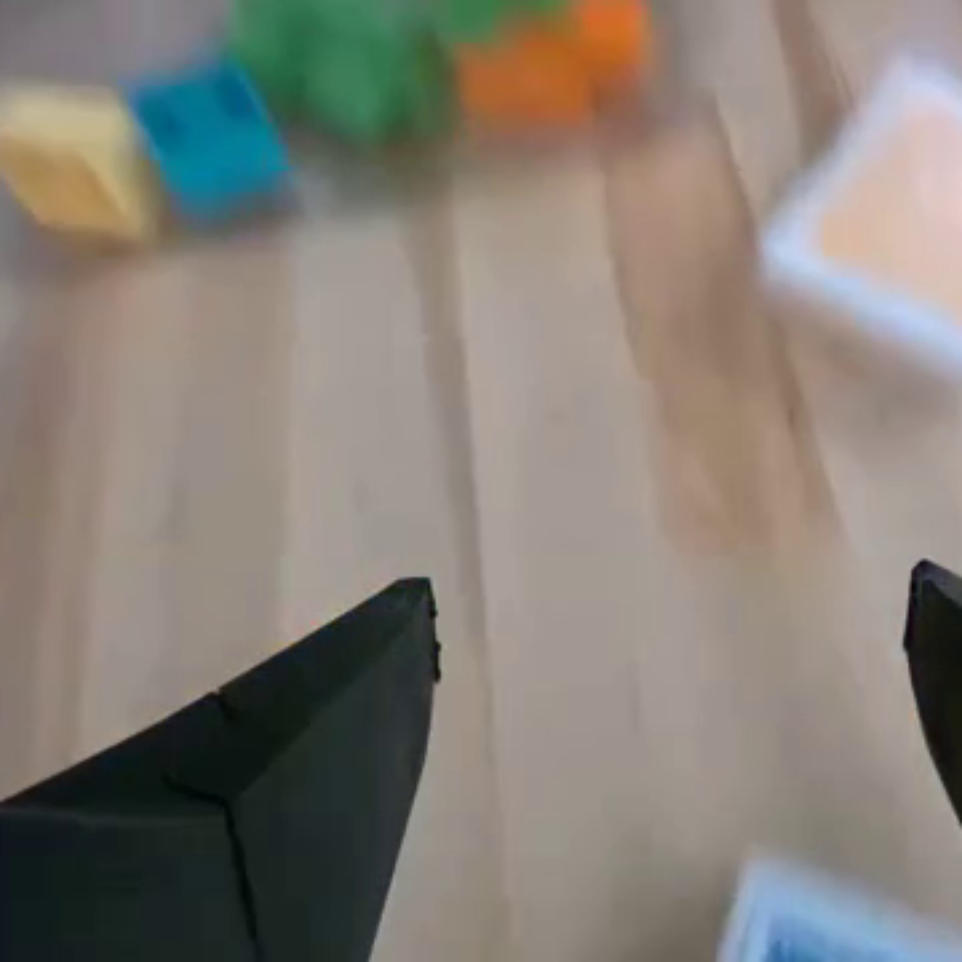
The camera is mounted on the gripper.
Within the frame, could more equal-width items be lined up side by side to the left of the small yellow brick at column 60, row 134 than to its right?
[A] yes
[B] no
[B]
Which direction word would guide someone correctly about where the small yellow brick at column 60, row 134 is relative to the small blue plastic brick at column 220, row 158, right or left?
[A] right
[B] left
[B]
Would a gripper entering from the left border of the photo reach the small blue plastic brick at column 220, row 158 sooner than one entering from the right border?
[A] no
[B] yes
[B]
